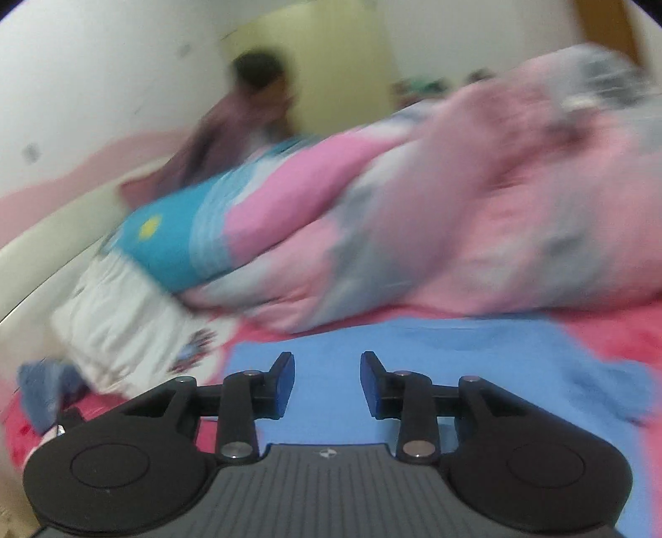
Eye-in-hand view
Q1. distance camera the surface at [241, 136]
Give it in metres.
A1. 0.881 metres

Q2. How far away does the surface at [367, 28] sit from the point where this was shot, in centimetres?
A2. 147.8 centimetres

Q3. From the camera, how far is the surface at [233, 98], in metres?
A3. 0.873 metres

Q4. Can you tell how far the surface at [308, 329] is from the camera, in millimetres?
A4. 511 millimetres

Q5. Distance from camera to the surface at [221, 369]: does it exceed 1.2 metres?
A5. no

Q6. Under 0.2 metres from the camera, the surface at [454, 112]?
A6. no

